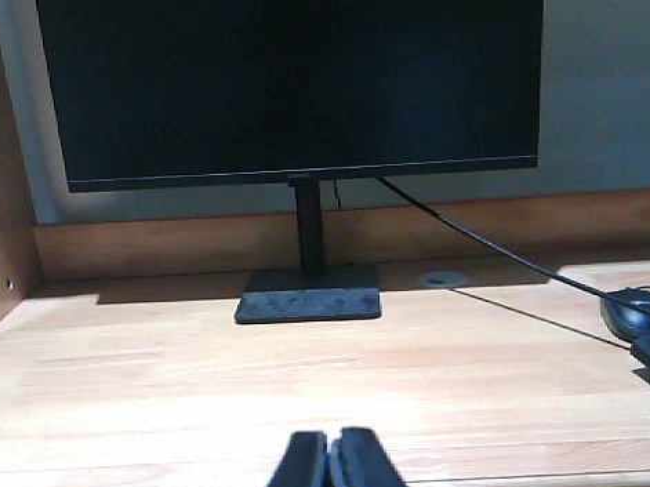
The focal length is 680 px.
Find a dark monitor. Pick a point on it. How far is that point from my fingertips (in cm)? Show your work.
Where the fingertips would meet: at (331, 477), depth: about 12.0 cm
Dark monitor: at (289, 84), depth: about 76.5 cm
Ahead = object depth - fingertip depth = 76.5 - 12.0 = 64.5 cm
Right of the fingertips: about -4.7 cm
Down from the fingertips: about -27.7 cm
Total distance = sqrt(ahead^2 + right^2 + down^2) = sqrt(64.5^2 + (-4.7)^2 + (-27.7)^2) = 70.4 cm
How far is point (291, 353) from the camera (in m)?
0.719
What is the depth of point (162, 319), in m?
0.831
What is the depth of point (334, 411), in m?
0.603
